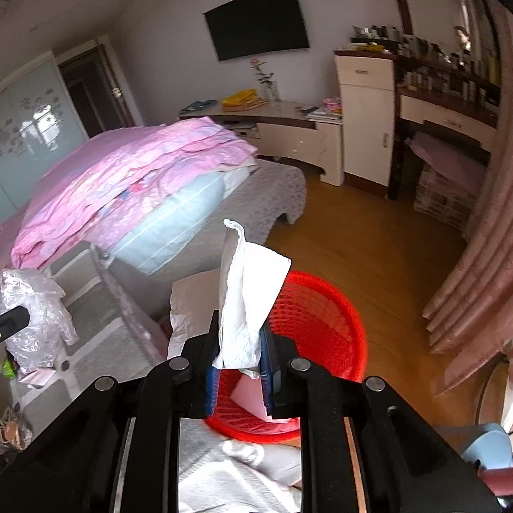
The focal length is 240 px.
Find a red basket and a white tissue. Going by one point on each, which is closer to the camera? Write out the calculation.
Red basket: at (311, 312), depth ≈ 32.3 cm
White tissue: at (254, 273), depth ≈ 10.3 cm
Depths: 10.3 < 32.3
Closer to the camera: white tissue
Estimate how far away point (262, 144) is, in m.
1.539
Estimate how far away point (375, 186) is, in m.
1.158
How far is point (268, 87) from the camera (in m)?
1.375
